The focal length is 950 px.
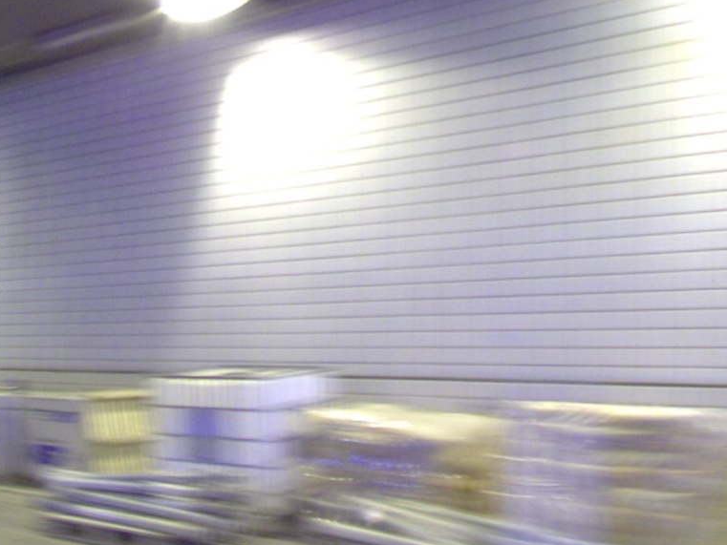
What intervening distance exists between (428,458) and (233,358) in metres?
2.87

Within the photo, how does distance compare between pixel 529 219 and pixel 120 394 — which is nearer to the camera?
pixel 529 219

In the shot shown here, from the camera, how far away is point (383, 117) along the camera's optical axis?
26.0 ft

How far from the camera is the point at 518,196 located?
23.7 ft

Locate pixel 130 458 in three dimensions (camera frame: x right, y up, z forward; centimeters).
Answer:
(-215, -167, 854)

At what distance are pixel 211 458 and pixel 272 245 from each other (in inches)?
83.8

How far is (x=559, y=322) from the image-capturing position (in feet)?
23.0

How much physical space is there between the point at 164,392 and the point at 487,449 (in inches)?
147

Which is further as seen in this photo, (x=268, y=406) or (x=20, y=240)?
(x=20, y=240)

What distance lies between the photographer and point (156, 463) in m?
8.76

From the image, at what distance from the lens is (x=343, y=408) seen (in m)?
7.01

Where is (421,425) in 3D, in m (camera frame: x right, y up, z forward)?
(0.38, -1.02, 6.50)

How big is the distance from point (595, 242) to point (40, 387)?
6138mm

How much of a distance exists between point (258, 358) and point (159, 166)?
2.21 meters

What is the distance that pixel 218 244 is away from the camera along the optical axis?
29.0 feet

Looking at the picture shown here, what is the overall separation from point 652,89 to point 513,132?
1012 mm

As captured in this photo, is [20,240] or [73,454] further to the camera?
[20,240]

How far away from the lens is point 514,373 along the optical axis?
720cm

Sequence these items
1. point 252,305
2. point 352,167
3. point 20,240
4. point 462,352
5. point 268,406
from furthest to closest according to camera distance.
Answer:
1. point 20,240
2. point 252,305
3. point 352,167
4. point 462,352
5. point 268,406

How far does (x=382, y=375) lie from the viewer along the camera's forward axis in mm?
7710

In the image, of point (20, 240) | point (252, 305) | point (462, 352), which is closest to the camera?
point (462, 352)

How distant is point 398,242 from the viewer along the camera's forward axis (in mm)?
7743

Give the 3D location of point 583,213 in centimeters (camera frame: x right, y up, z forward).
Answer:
(154, 40, 697)
